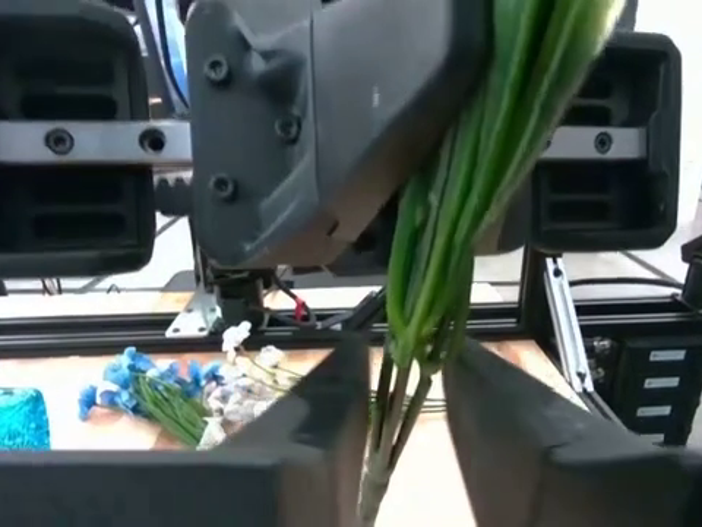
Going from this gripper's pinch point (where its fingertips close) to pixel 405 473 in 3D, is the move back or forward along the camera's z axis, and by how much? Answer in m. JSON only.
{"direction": "forward", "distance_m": 0.268}

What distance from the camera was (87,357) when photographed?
0.549 m

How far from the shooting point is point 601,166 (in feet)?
0.449

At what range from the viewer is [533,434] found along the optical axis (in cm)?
6.1

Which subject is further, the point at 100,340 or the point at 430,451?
the point at 100,340

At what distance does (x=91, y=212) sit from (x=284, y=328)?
1.519 ft

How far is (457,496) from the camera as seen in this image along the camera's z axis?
35.3 cm

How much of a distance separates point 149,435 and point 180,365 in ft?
0.353

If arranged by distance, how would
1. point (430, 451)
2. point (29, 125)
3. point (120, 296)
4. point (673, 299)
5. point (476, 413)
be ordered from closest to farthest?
point (476, 413)
point (29, 125)
point (430, 451)
point (673, 299)
point (120, 296)

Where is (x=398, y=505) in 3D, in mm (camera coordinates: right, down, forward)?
(35, 180, 347)

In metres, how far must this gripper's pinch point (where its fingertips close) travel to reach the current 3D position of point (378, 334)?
0.460

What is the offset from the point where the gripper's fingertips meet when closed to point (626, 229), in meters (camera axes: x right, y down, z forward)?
(0.066, -0.030, 0.023)

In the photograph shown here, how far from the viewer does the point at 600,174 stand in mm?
139

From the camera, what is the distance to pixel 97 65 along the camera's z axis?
0.116 m

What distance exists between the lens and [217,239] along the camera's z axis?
0.099 meters

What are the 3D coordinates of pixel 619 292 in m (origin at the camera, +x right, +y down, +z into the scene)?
(0.397, 0.042, 0.685)

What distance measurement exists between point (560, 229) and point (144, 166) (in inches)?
4.39

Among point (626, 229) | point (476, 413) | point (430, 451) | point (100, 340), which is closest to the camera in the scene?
point (476, 413)

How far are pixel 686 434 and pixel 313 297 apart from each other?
534 mm

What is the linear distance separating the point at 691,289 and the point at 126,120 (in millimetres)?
698

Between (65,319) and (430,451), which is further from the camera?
(65,319)

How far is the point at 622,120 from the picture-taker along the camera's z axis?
0.449 feet

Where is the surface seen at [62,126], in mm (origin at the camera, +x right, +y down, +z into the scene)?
(-62, -30, 103)

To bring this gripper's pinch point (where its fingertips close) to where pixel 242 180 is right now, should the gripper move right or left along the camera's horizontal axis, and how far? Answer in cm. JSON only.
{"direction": "left", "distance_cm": 3.5}

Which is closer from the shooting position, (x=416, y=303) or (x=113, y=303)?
(x=416, y=303)

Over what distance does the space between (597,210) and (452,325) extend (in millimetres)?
79

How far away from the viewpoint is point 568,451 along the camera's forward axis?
56mm
